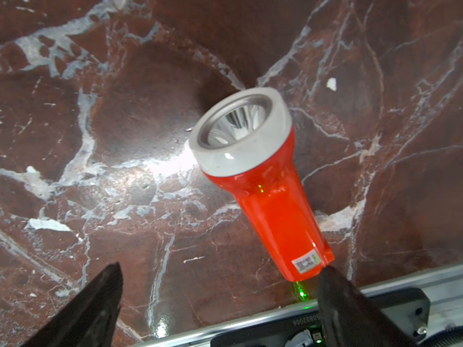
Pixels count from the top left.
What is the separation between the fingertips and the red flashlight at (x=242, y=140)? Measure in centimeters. The gap is 5.3 centimeters.
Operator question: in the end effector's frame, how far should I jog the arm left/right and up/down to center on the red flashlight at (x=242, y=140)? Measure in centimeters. Shift 0.9 centimeters to the right and 4.8 centimeters up.
